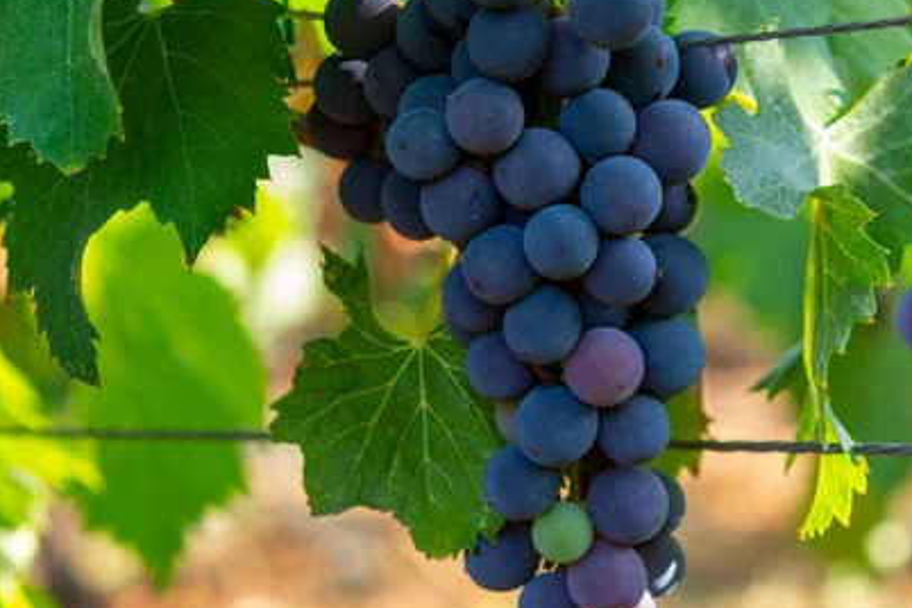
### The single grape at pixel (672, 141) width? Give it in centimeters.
1.5 cm.

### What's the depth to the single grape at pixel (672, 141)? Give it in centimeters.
39.0 cm.

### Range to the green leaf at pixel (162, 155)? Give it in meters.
0.416 m.

